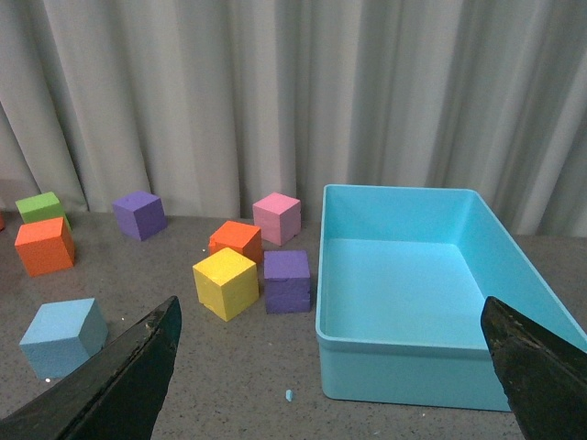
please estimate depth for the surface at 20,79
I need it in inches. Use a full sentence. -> The range from the camera to the surface at 20,79 is 23.2 in.
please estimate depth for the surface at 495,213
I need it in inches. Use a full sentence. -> The range from the camera to the surface at 495,213 is 27.1 in.
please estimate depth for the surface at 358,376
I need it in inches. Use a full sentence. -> The range from the camera to the surface at 358,376 is 13.7 in.
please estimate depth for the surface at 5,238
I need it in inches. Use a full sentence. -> The range from the camera to the surface at 5,238 is 25.9 in.
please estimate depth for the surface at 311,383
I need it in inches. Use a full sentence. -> The range from the camera to the surface at 311,383 is 15.5 in.
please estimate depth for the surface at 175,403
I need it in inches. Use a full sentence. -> The range from the camera to the surface at 175,403 is 14.8 in.
